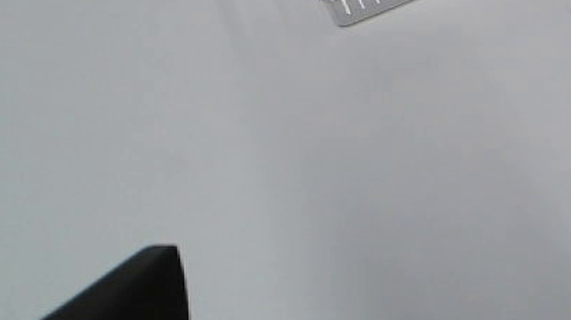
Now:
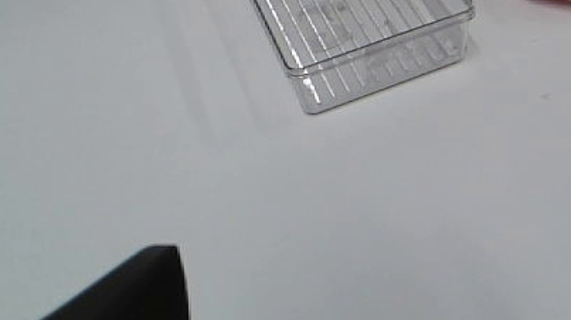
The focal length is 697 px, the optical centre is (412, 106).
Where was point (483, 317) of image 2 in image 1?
[506, 239]
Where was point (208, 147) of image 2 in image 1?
[244, 60]
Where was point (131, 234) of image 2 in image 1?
[179, 148]
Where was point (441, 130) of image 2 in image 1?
[471, 48]
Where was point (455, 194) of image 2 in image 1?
[483, 117]
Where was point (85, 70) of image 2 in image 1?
out of view
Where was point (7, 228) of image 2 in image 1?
[63, 139]
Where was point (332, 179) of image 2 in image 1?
[365, 97]
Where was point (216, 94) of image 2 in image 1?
[246, 0]
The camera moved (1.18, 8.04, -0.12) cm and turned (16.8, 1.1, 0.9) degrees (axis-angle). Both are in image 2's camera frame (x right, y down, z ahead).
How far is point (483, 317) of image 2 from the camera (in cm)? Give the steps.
In image 1: (506, 239)
Lens distortion: small
Corrected for the turn = (506, 239) rotated by (-16.8, -1.1, -0.9) degrees = (506, 468)
Shift in y = 468 - 317 = 151 px
Pixels from centre = 468 - 106 = 362 px
Depth = (focal length * move down - pixels from centre * move ahead) / shift = (697 * 8.04 - 362 * (-0.12)) / 151 = (5603.88 - (-43.44)) / 151 = 5647.32 / 151 = 37.4 cm
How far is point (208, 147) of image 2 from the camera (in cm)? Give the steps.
In image 1: (244, 60)
Lens distortion: small
Corrected for the turn = (244, 60) rotated by (-16.8, -1.1, -0.9) degrees = (226, 270)
Shift in y = 270 - 147 = 123 px
Pixels from centre = 270 - 106 = 164 px
Depth = (focal length * move down - pixels from centre * move ahead) / shift = (697 * 8.04 - 164 * (-0.12)) / 123 = (5603.88 - (-19.68)) / 123 = 5623.56 / 123 = 45.7 cm
